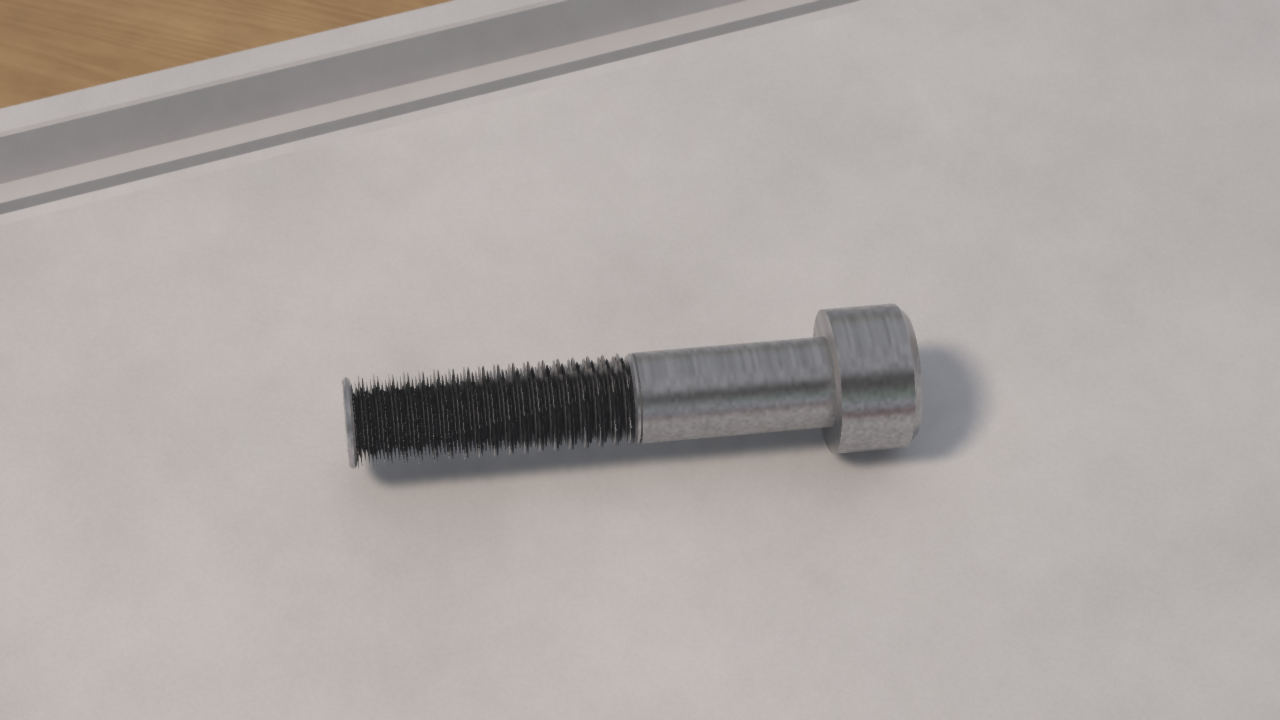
For this image, determine the depth of pixel 356,713.
1. 28.3 cm
2. 14.3 cm
3. 110.2 cm
4. 55.8 cm
-> 4.
For this image, determine the depth of the bolt at 664,395.
1. 23.1 cm
2. 36.8 cm
3. 58.6 cm
-> 3.
For this image, determine the depth of pixel 1189,546.
1. 37.5 cm
2. 59.4 cm
3. 94.0 cm
-> 2.
